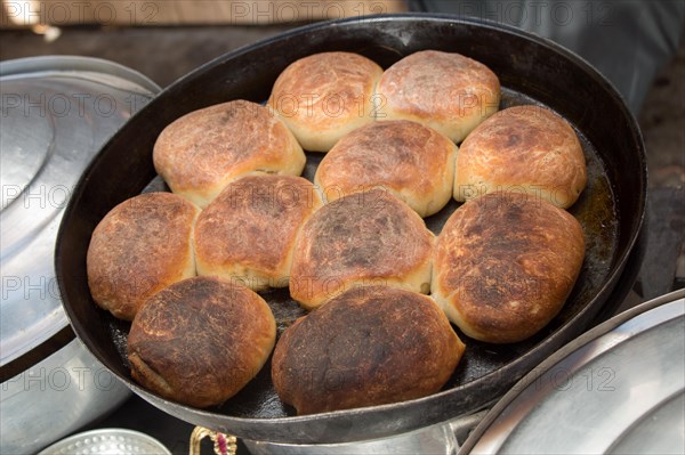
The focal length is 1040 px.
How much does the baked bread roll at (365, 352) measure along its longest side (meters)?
Roughly 0.10 m.
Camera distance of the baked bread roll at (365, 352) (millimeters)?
I'd estimate 564 mm.
